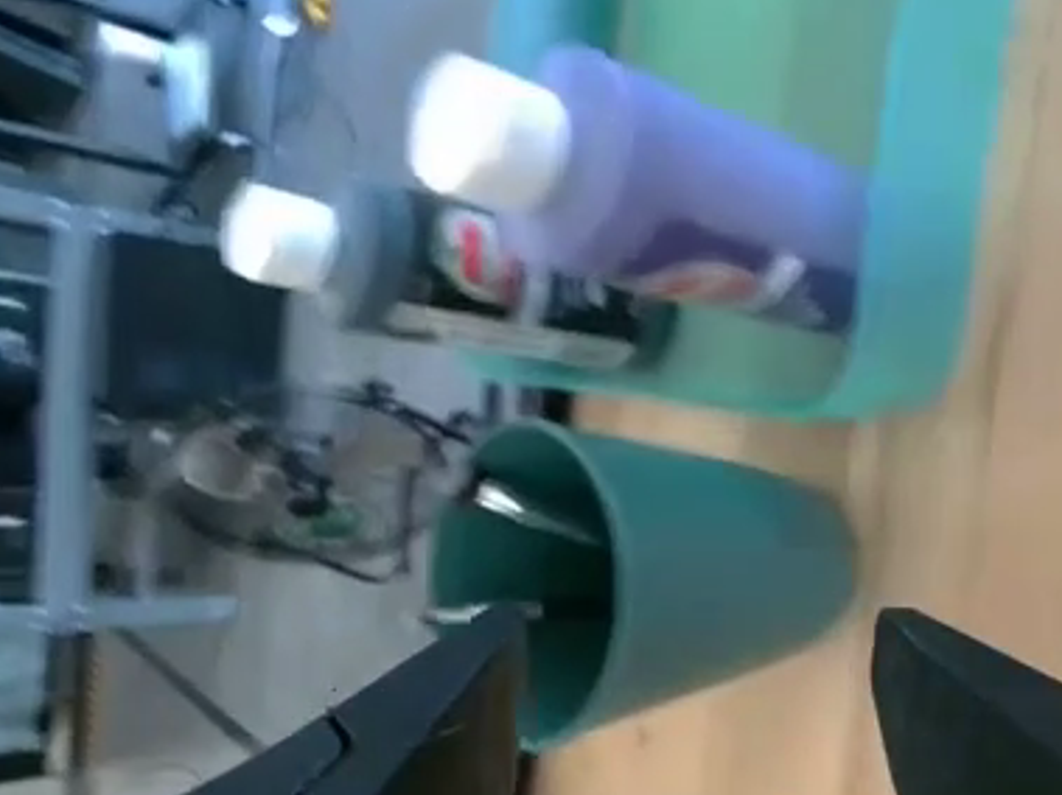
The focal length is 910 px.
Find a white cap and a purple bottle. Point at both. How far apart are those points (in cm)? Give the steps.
White cap: at (488, 130), depth ≈ 18.3 cm
Purple bottle: at (657, 197), depth ≈ 19.9 cm
Gap in the image plane ≈ 3.6 cm
Depth gap = 19.9 - 18.3 = 1.6 cm
Total distance = √(gap in the image plane² + depth gap²) = √(3.6² + 1.6²) = 3.9 cm
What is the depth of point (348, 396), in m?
1.655
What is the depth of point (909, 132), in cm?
22.8
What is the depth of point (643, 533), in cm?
21.3
